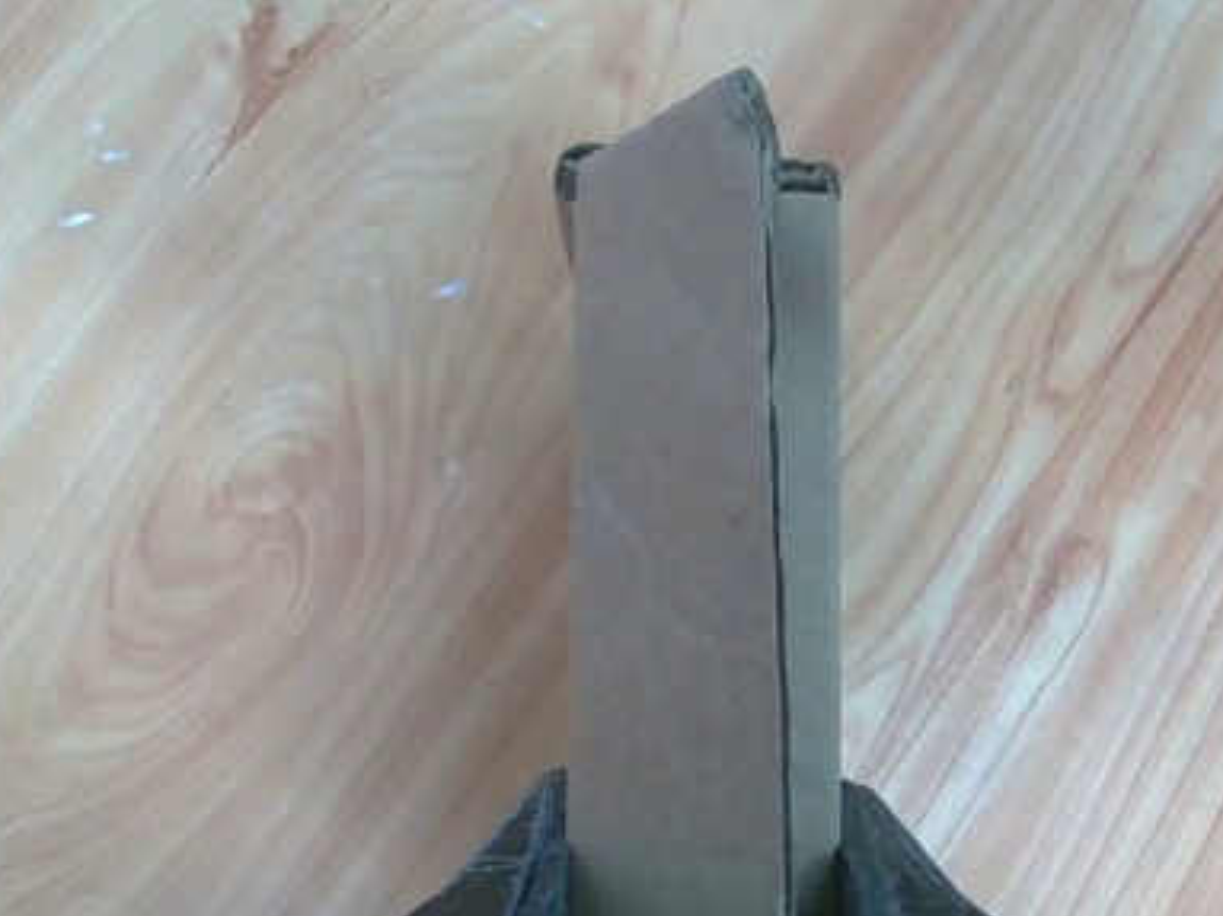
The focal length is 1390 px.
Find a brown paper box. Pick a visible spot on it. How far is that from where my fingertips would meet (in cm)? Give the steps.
Where the fingertips would meet: at (707, 810), depth ~ 14.9 cm
Brown paper box: at (700, 221), depth ~ 11.5 cm
Forward = object depth - fingertip depth = 11.5 - 14.9 = -3.4 cm
Right of the fingertips ~ 0.0 cm
Down from the fingertips ~ -5.3 cm
Total distance = sqrt(forward**2 + right**2 + down**2) = sqrt((-3.4)**2 + 0.0**2 + (-5.3)**2) = 6.3 cm
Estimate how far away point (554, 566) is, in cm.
20.5
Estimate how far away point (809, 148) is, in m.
0.217
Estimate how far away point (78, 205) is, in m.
0.200
